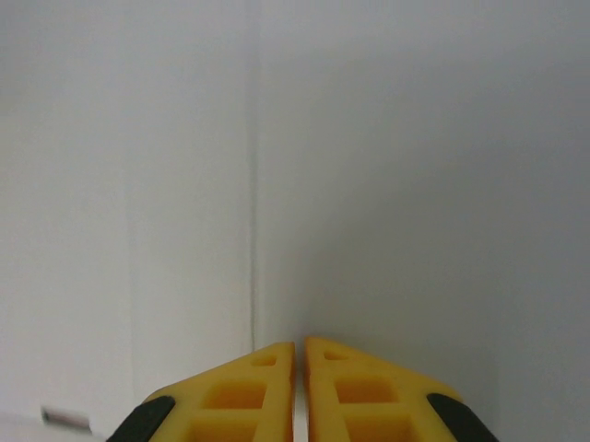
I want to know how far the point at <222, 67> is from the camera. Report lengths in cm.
Roughly 10 cm.
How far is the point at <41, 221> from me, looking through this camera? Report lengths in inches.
Roughly 5 in.
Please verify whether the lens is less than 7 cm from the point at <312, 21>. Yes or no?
No.
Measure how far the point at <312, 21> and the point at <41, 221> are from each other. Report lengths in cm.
Roughly 10 cm.
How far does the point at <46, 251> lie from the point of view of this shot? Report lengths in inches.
Roughly 5 in.
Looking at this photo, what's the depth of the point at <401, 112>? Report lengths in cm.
Roughly 9 cm.
